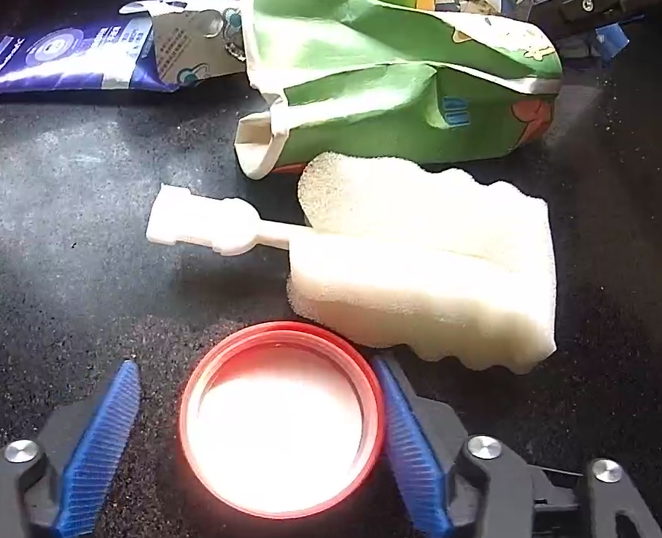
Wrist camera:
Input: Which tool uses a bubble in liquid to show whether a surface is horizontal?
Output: A spirit level
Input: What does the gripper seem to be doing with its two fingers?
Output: Picking up a round lid
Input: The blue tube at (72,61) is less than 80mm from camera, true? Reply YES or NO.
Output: NO.
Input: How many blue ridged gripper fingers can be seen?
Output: There are two blue ridged fingers.
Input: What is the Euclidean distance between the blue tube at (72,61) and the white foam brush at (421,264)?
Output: 172mm.
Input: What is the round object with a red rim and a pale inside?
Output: A jar lid
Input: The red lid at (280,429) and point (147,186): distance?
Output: 96mm.
